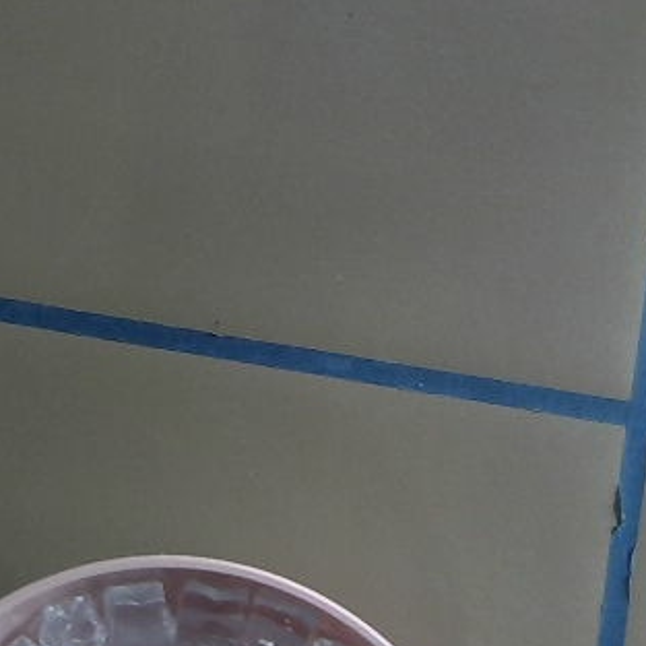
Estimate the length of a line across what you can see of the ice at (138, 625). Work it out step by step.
True size ≈ 2.2 cm
Endpoints: (109, 629), (172, 621)
Size in pixels = √((172 - 109)² + (629 - 621)²) = 64 px
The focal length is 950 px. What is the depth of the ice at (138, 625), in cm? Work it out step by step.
Distance = focal length × true size / size in pixels = 950 × 2.2 / 64 = 32.7 cm
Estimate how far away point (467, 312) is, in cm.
38.9
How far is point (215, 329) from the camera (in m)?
0.393
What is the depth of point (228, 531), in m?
0.386
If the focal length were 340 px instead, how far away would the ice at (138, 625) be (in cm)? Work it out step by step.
Distance = focal length × true size / size in pixels = 340 × 2.2 / 64 = 11.7 cm
